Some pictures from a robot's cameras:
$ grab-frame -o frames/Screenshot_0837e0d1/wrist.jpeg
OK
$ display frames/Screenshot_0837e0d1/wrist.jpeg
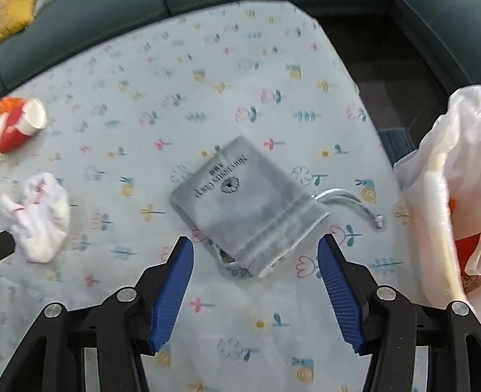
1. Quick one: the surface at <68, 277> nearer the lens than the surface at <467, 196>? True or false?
True.
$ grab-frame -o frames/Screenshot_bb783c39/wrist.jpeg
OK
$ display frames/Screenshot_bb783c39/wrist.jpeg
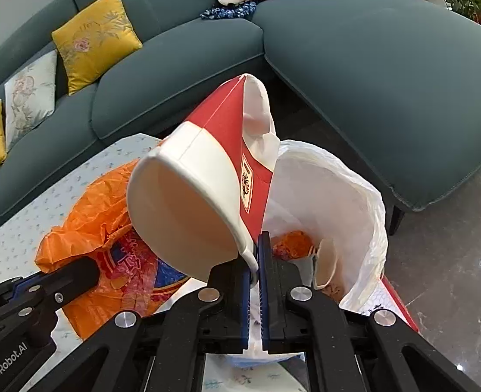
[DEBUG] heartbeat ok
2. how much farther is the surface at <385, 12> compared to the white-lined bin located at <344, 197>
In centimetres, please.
26.8
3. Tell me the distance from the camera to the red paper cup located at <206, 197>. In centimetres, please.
8.5
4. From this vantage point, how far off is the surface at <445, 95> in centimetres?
38.8
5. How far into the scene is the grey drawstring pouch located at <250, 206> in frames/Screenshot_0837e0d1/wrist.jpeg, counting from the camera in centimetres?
19.4
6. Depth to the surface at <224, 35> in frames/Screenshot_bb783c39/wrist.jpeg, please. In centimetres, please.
83.3
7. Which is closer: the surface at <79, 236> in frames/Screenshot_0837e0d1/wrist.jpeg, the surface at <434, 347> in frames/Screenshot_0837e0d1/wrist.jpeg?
surface at <434, 347> in frames/Screenshot_0837e0d1/wrist.jpeg
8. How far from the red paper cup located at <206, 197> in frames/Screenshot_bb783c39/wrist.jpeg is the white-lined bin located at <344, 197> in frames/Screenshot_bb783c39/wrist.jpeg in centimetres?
27.6
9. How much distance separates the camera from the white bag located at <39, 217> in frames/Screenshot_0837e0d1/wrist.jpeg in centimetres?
20.6
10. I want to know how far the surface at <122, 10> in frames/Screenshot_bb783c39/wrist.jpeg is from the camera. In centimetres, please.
95.0
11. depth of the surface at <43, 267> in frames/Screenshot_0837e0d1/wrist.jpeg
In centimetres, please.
20.3
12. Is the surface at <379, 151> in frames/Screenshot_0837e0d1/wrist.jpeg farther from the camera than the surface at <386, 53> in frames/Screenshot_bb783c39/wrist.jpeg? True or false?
False.
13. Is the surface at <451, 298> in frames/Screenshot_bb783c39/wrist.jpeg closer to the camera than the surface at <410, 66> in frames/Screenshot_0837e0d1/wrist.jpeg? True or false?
True.
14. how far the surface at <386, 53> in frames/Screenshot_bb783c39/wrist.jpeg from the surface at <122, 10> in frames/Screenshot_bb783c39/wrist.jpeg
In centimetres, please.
115.6
